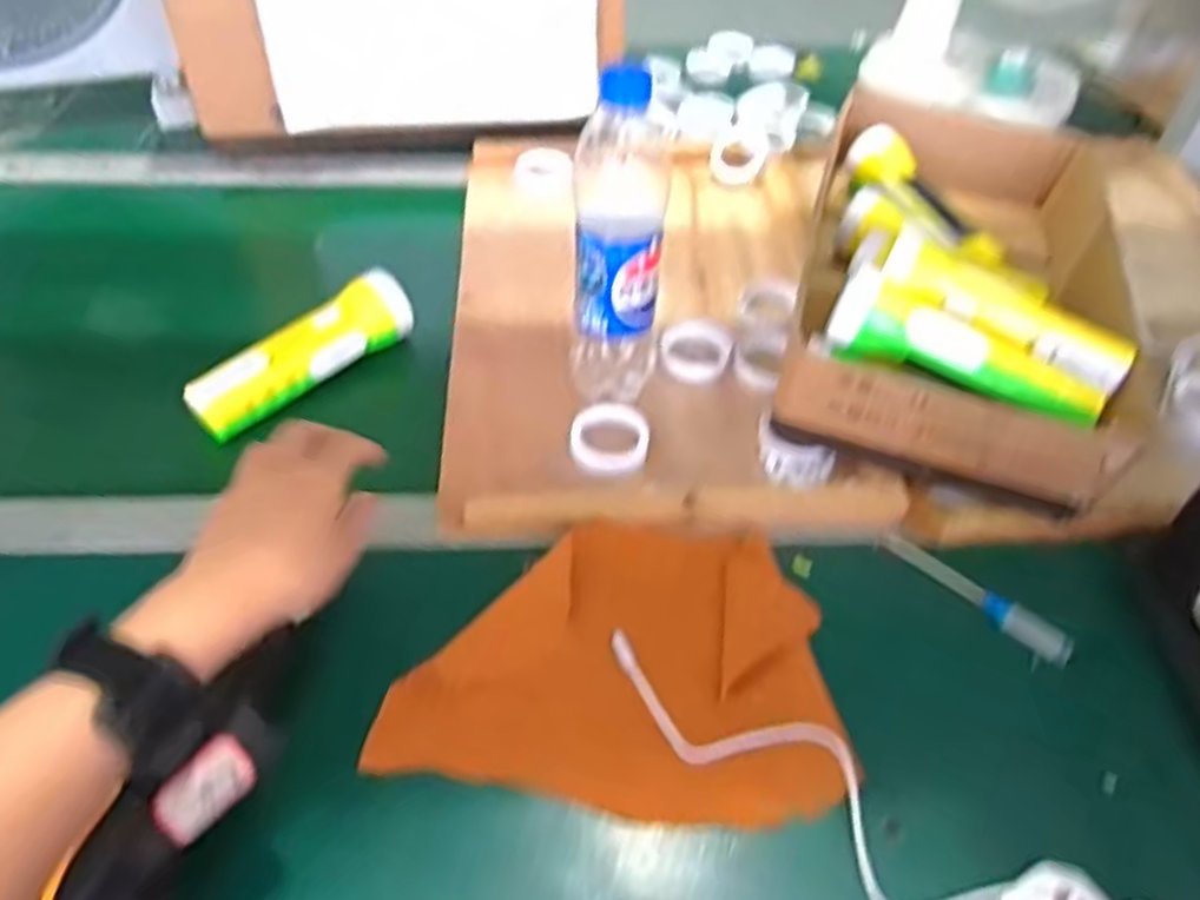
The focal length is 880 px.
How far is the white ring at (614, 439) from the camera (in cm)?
60.7
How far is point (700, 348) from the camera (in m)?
0.669
